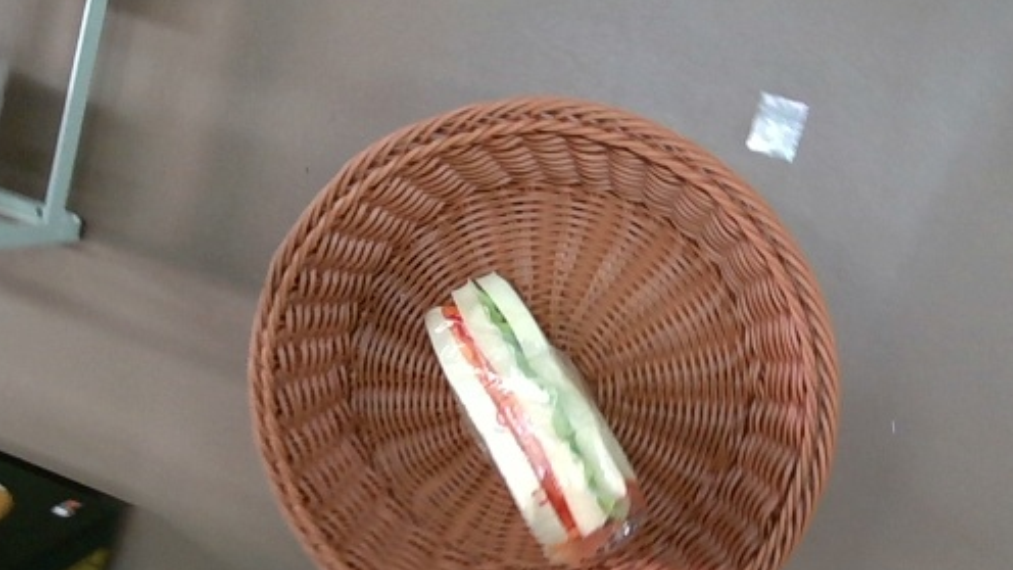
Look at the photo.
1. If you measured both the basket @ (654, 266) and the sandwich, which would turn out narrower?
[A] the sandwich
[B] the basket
[A]
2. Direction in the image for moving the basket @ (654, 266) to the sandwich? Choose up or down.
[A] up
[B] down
[B]
